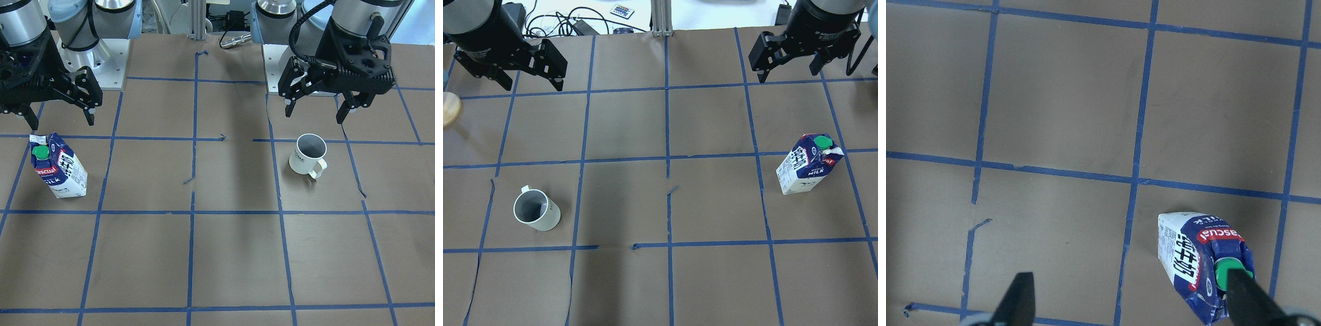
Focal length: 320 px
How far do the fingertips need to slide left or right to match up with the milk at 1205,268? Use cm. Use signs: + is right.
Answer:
9.0
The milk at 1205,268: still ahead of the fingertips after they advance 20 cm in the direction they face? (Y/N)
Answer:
N.
